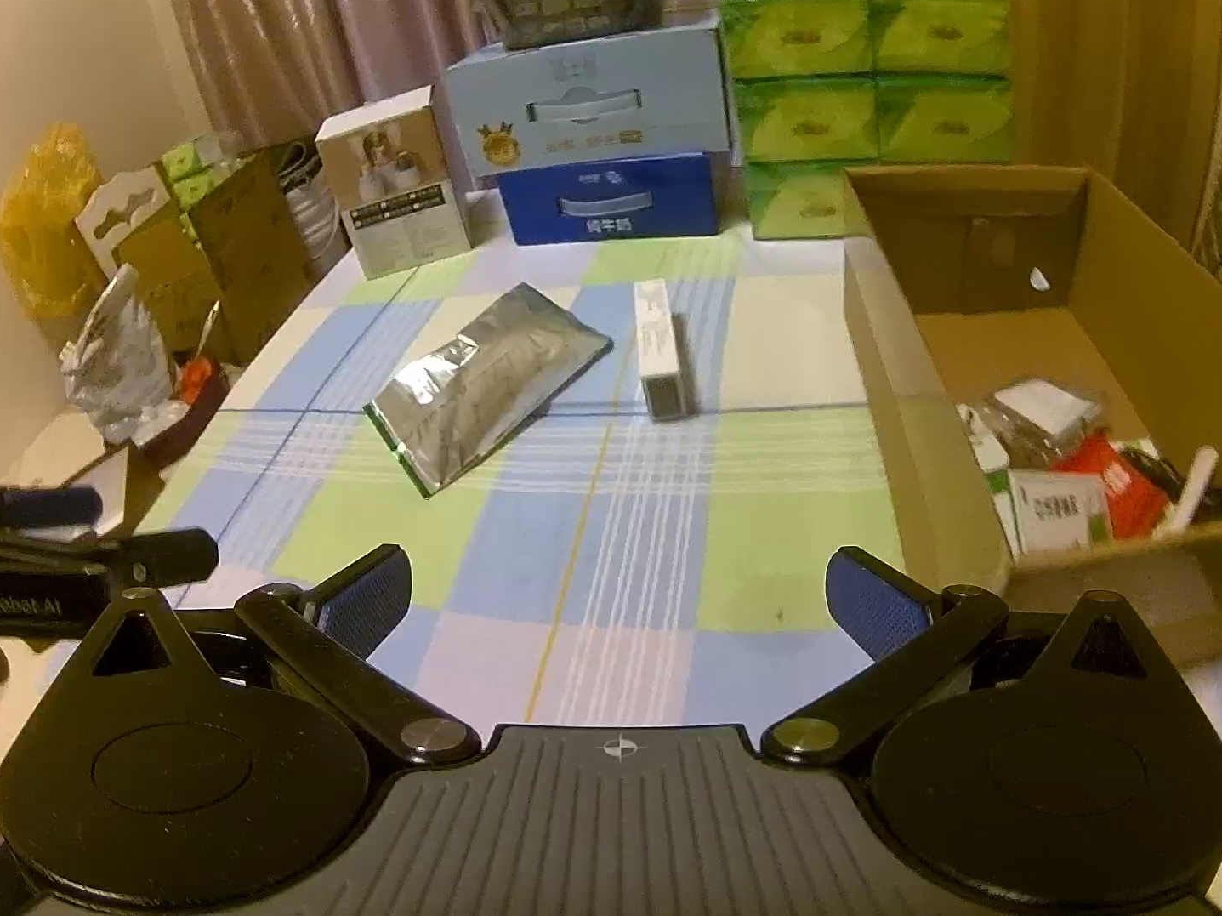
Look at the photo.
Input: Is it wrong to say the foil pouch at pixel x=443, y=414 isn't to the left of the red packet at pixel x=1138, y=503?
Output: Yes
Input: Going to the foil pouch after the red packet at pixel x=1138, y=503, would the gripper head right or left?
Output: Left
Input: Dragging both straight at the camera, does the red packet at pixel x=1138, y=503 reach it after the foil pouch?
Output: No
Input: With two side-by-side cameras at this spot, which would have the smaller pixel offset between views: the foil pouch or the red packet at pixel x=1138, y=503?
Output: The foil pouch
